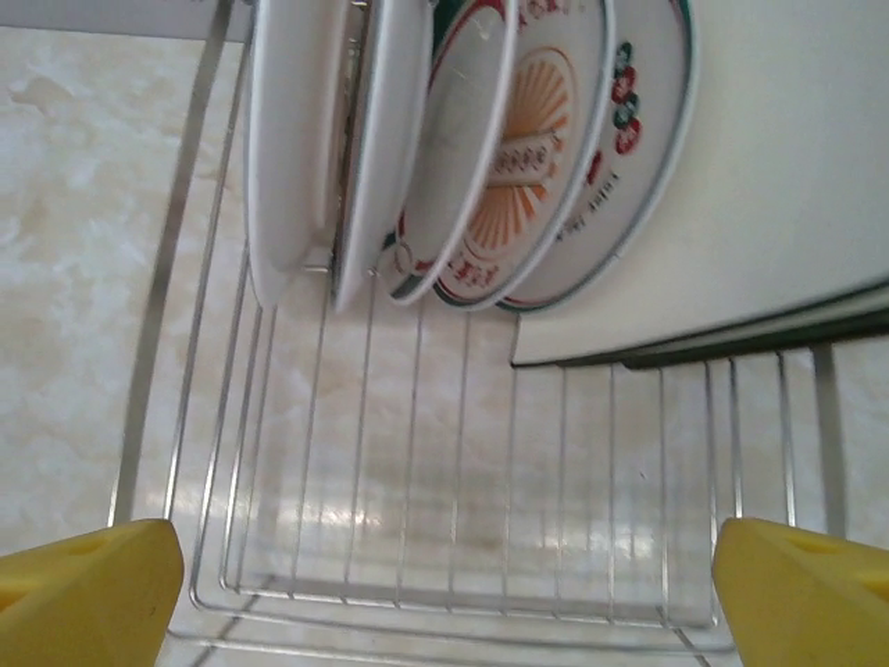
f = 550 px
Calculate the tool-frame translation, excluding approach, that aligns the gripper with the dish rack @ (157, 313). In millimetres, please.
193 to the left / 71 down
